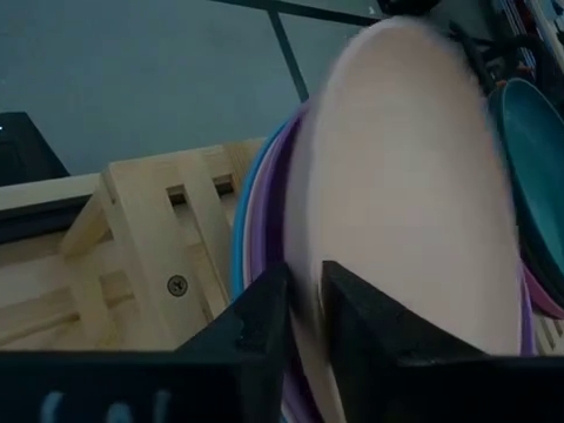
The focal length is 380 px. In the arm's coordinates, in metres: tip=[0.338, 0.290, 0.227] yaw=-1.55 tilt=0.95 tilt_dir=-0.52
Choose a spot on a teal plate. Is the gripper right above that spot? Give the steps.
Teal plate: pixel (562, 216)
Spot straight below the gripper: (111, 345)
Gap right in the picture ≈ 0.307 m
Gap up in the picture ≈ 0.105 m
Picture right, in the arm's axes = (cos(yaw), sin(yaw)) = (cos(-1.55), sin(-1.55)) = (0.021, -1.000)
Picture up, in the arm's axes = (-sin(yaw), cos(yaw)) = (1.000, 0.021)
Move = gap right * picture right + gap up * picture up = 0.307 * (0.021, -1.000) + 0.105 * (1.000, 0.021) = (0.111, -0.305) m
Goal = tip + move = (0.338, 0.290) + (0.111, -0.305) = (0.449, -0.015) m
Distance to move = sqrt(0.111^2 + (-0.305)^2) = 0.325 m
Lined up (within 0.02 m)? 0.325 >= 0.02, so no
